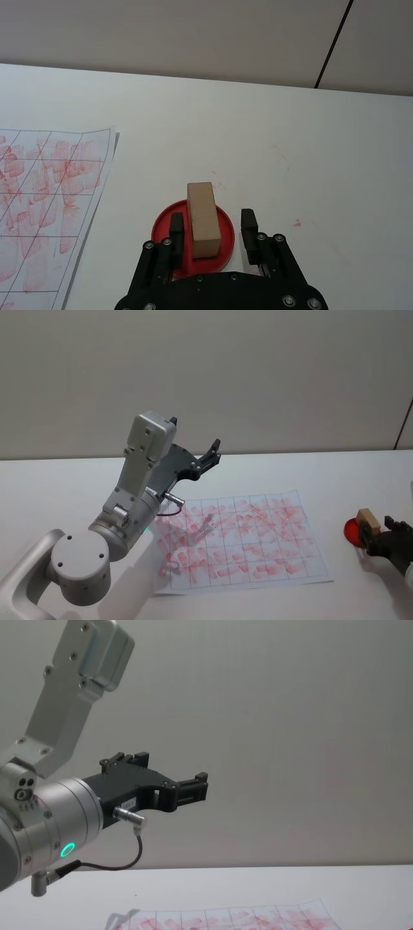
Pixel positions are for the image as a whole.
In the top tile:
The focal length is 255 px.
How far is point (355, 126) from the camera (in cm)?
29.4
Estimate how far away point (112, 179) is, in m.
0.232
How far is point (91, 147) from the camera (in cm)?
25.3
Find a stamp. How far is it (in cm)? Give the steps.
Position in the image: (200, 207)
Endpoints: (191, 221), (217, 218)
Size in the image = √((217 - 191)² + (221 - 218)²) = 26 px
True size ≈ 1.7 cm
Depth = focal length × true size / size in the image = 255 × 1.7 / 26 = 16.7 cm
